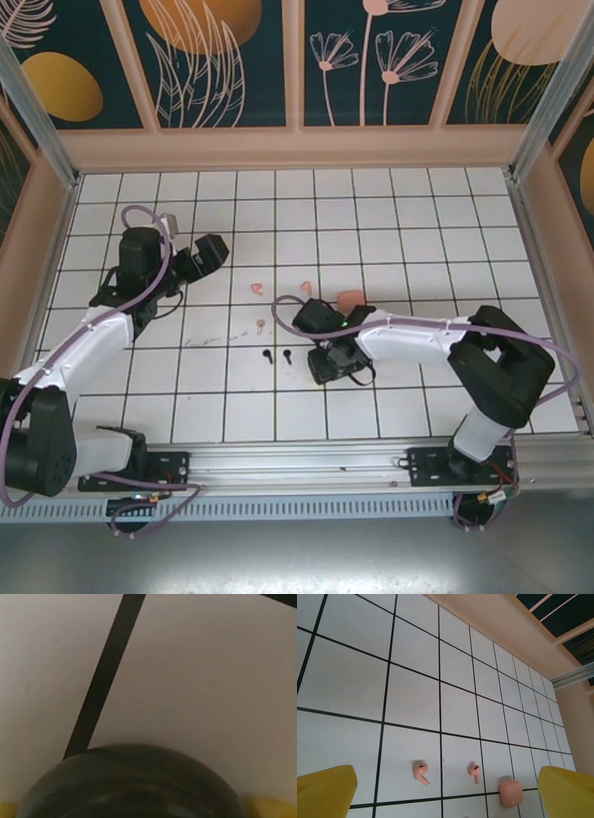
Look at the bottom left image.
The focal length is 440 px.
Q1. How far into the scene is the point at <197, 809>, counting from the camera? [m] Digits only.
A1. 0.079

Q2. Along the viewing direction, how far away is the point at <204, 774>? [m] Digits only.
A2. 0.085

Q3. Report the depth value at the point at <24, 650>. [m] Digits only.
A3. 0.083

